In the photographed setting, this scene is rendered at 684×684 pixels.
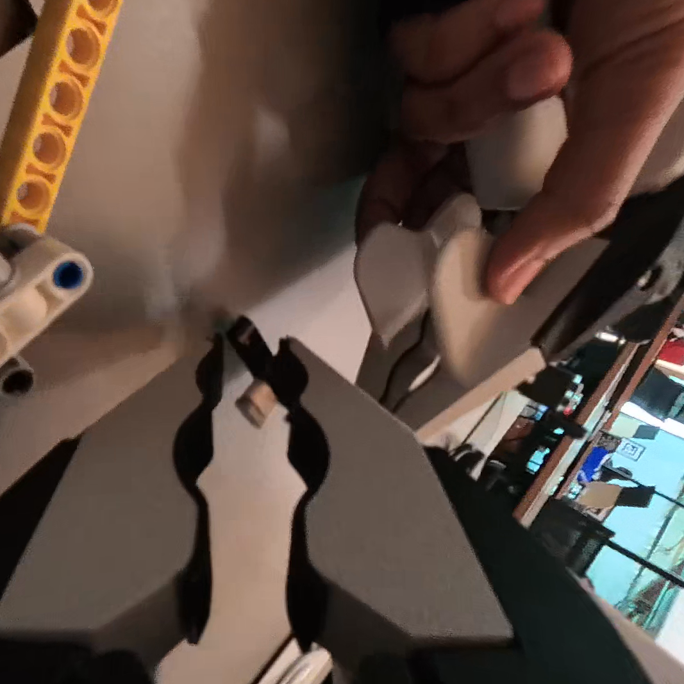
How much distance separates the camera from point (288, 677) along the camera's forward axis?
0.407 metres

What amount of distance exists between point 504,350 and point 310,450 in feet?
0.297

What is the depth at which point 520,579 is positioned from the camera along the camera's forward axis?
0.238 feet

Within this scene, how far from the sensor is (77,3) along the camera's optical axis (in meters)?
0.075

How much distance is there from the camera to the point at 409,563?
0.072 meters

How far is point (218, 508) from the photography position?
219 mm

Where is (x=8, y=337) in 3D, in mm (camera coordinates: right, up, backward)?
(-49, 1, -69)

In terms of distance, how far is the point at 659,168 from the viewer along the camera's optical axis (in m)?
0.182

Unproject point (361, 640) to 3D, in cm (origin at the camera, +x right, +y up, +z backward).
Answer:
(0.2, -4.0, -6.7)

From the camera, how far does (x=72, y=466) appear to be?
8.0cm

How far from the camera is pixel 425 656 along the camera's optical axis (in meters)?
0.062

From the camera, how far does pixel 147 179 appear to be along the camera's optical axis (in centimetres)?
12.4

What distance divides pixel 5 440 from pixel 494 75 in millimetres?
152

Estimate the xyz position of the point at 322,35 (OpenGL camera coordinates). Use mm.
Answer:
(-8, 86, -156)
